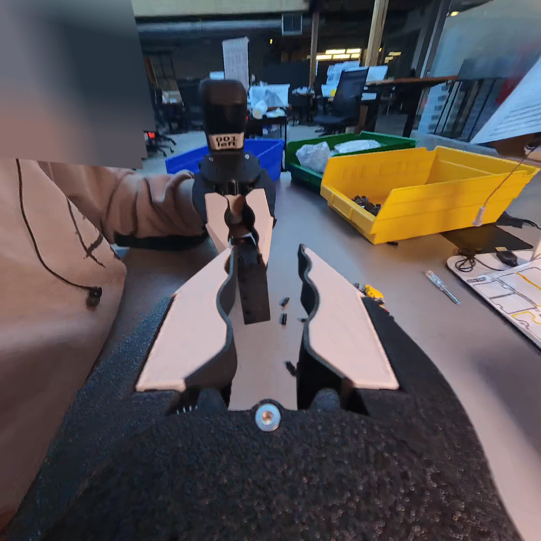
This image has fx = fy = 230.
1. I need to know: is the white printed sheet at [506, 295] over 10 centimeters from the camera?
yes
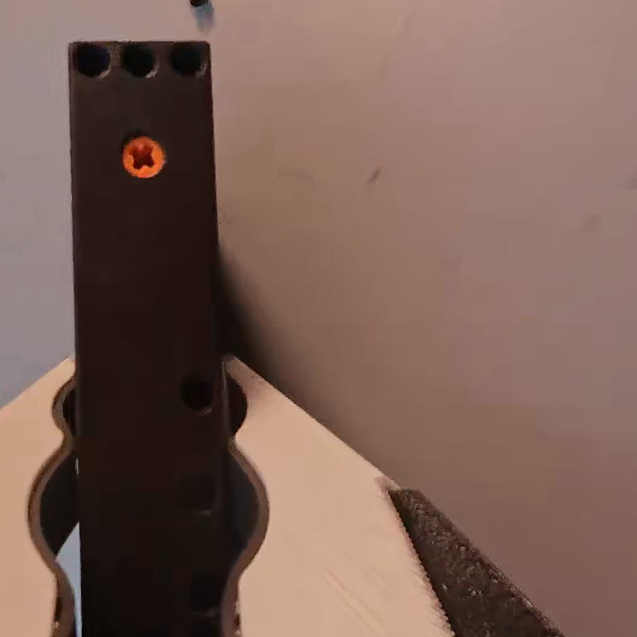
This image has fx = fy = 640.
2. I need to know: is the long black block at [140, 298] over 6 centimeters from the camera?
yes
